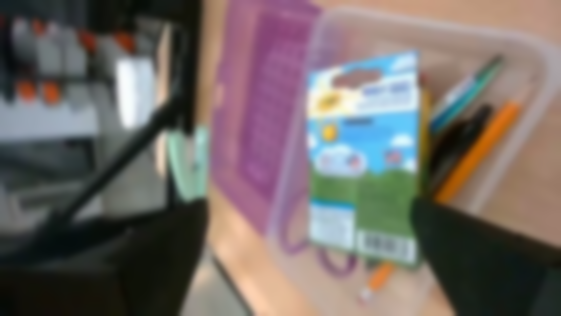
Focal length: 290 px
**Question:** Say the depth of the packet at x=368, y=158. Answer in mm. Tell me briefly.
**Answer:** About 161 millimeters.

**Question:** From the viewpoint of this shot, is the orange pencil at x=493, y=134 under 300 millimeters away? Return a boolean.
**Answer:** true

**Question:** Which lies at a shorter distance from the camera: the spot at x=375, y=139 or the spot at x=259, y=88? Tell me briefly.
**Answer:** The spot at x=375, y=139, it seems.

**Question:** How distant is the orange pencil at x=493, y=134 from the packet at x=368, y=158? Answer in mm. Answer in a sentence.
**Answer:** It's about 63 millimeters.

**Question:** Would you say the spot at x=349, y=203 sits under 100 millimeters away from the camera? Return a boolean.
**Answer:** false

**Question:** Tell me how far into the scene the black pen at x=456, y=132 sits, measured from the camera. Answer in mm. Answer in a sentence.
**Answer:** It's roughly 158 millimeters from the lens.

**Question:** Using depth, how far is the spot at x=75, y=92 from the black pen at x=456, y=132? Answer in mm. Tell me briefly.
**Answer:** Just about 2440 millimeters.

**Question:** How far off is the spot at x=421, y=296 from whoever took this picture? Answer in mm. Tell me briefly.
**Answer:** 195 millimeters.

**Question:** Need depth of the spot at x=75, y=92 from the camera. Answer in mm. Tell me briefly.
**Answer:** Close to 1986 millimeters.

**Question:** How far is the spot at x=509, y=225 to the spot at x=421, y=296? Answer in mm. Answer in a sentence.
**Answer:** My estimate is 77 millimeters.

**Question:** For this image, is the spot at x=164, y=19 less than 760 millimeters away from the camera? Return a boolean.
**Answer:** true

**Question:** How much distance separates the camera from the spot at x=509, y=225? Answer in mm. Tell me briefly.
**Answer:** Close to 152 millimeters.

